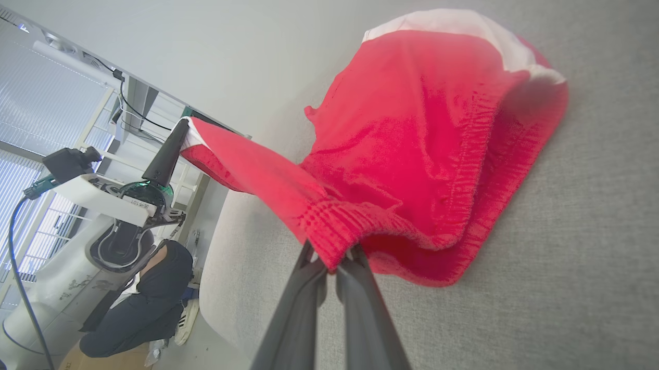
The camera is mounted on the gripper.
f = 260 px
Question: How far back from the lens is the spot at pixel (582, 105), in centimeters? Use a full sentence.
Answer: The spot at pixel (582, 105) has a depth from the camera of 13.2 cm.

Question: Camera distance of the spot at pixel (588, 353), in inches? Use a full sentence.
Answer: The camera sees the spot at pixel (588, 353) at a depth of 4.0 in.

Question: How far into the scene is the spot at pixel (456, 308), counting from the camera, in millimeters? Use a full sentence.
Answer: The camera sees the spot at pixel (456, 308) at a depth of 147 mm.

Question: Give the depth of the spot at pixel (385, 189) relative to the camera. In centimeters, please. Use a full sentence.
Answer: Measured from the camera, the spot at pixel (385, 189) is 19.5 cm away.

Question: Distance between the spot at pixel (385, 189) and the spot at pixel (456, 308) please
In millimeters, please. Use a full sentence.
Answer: Measured in 3D, the distance from the spot at pixel (385, 189) to the spot at pixel (456, 308) is 89 mm.

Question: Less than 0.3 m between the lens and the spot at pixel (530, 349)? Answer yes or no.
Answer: Yes

